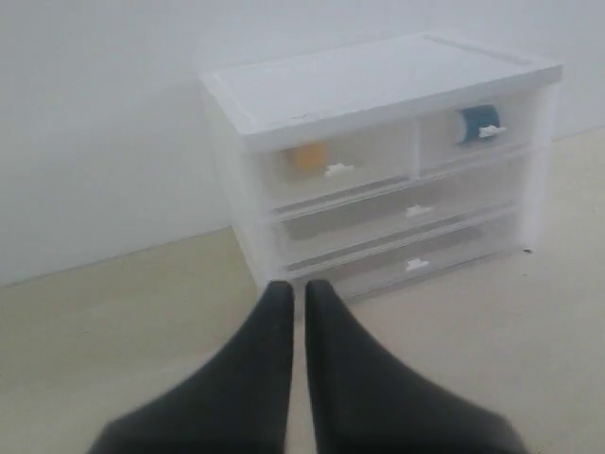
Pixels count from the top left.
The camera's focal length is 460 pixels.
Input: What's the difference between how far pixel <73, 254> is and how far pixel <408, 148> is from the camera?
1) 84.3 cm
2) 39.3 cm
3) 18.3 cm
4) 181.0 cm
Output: 3
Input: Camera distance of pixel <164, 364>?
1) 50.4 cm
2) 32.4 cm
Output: 1
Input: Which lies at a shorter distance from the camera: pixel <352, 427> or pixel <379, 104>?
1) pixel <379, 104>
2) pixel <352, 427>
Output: 2
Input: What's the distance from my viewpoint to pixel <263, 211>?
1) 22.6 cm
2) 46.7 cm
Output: 2
